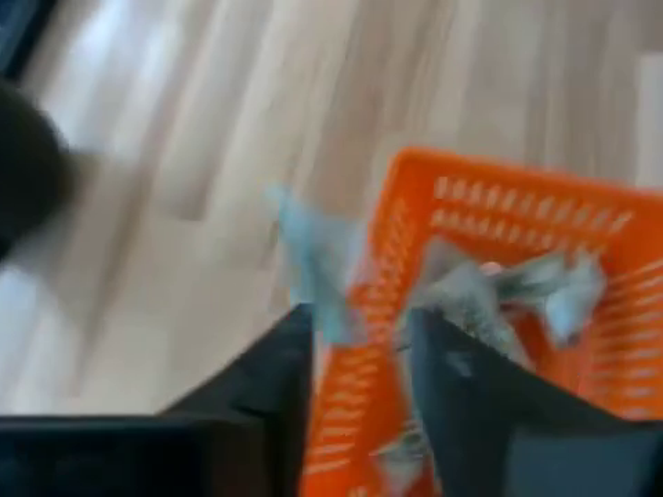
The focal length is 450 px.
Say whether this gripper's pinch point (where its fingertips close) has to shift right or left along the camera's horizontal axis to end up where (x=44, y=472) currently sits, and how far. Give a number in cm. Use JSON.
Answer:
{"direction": "left", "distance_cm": 3.3}

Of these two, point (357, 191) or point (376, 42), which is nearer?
point (357, 191)

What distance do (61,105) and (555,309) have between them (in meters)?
0.35

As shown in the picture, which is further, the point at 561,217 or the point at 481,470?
the point at 561,217

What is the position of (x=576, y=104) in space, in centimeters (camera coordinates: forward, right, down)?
(24.8, 13.6, -8.0)

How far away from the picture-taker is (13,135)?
24.4 cm

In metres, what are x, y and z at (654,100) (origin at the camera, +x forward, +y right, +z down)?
(0.241, 0.173, -0.080)

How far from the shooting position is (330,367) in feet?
0.57

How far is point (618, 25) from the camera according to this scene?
261 mm

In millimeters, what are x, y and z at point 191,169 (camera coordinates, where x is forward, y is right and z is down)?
(284, -89, -50)

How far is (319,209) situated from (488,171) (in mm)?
103

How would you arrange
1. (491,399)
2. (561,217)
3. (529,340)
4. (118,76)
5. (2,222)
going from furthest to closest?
(118,76), (2,222), (529,340), (561,217), (491,399)

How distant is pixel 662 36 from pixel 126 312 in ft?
1.13

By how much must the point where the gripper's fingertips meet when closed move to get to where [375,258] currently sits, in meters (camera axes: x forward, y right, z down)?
(0.082, 0.010, -0.016)

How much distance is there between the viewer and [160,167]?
289mm

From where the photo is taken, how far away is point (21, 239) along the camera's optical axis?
26.6cm

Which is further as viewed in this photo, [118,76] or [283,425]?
[118,76]

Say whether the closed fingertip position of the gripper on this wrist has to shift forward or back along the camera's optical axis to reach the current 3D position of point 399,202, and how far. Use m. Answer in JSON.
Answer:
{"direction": "forward", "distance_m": 0.089}

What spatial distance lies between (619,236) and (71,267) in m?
0.29

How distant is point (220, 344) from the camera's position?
239mm

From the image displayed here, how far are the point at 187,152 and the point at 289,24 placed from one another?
0.12m

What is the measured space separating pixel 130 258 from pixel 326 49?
185 mm

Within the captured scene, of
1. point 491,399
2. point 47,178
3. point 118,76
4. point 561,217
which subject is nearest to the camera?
point 491,399

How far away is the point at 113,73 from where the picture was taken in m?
0.33

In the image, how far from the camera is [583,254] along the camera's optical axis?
0.648ft

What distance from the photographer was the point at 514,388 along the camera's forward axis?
0.221 feet

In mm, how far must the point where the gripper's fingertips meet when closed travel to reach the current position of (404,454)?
111
